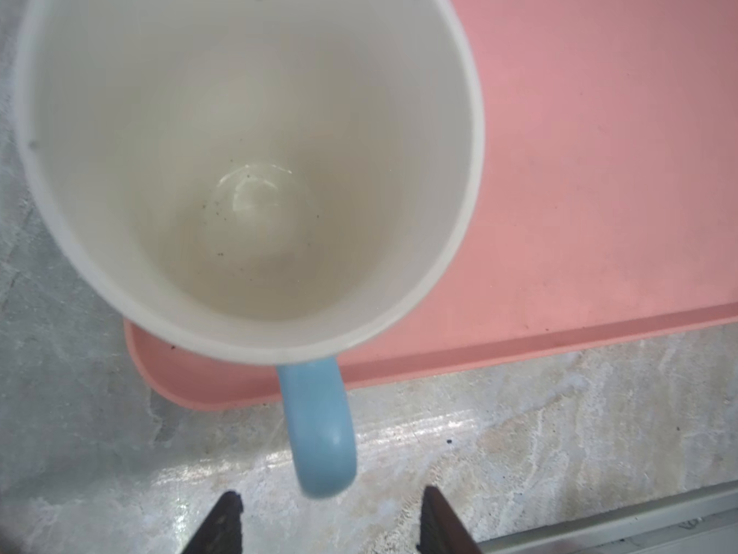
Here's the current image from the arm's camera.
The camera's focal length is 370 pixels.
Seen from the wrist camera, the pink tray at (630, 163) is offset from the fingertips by 16.5 cm right.
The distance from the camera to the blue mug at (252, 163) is 14.8 cm.
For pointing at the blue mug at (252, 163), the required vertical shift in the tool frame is up.
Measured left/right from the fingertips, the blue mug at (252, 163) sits 3.0 cm left.
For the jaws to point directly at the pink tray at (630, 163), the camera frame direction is up.
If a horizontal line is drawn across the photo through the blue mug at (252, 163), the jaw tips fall below it.
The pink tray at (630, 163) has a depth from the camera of 19.8 cm.
